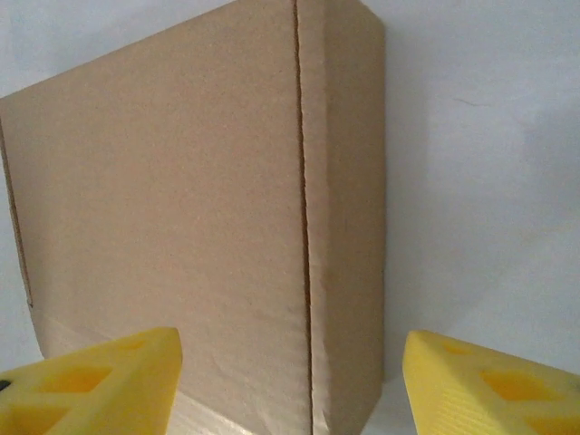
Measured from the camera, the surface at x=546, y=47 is 0.109 metres away.
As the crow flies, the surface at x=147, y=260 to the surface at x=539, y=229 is 0.159 metres.
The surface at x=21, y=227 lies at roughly 0.266 metres from the camera.
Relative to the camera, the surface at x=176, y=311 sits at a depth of 0.159 metres.
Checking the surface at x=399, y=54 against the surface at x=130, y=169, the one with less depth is the surface at x=399, y=54.
